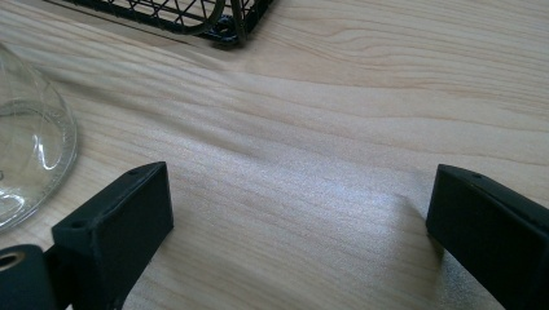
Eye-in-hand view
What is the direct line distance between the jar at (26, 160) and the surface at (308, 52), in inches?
5.0 in

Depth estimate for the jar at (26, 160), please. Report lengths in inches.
4.2 in

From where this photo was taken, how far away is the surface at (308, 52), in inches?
5.3 in

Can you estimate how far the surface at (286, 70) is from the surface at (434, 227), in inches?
3.4 in

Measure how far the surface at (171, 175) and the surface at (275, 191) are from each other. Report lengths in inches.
1.6 in

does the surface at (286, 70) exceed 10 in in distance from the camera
No

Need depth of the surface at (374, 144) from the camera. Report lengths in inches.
4.4 in

